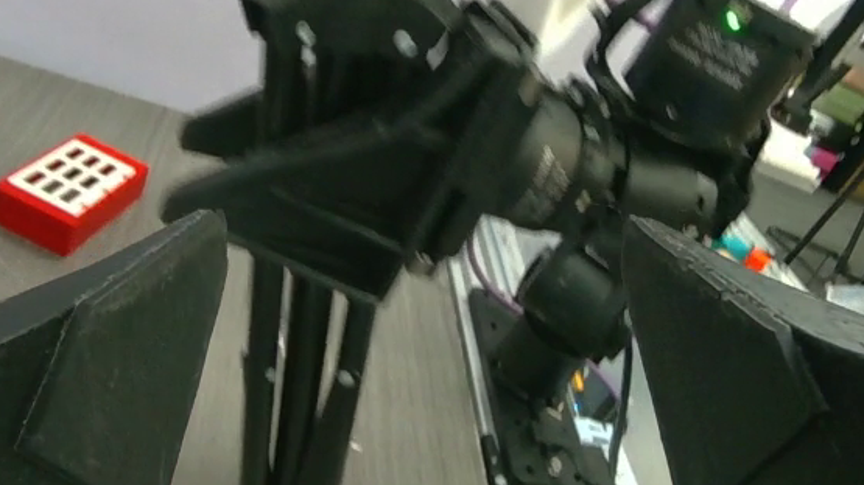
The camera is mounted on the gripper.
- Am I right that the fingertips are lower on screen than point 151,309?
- No.
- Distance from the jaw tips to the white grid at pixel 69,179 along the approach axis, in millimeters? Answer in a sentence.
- The white grid at pixel 69,179 lies ahead of the gripper tips, along the gripper axis, by 222 mm.
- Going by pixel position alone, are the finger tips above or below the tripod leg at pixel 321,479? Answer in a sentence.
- The finger tips appear above the tripod leg at pixel 321,479 in the image.
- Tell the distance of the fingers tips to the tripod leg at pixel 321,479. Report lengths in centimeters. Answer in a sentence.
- The Euclidean distance from the gripper fingertips to the tripod leg at pixel 321,479 is 20.3 cm.
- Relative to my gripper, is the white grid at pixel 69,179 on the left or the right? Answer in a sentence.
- To bring the tool in line with the white grid at pixel 69,179, nudge it left.
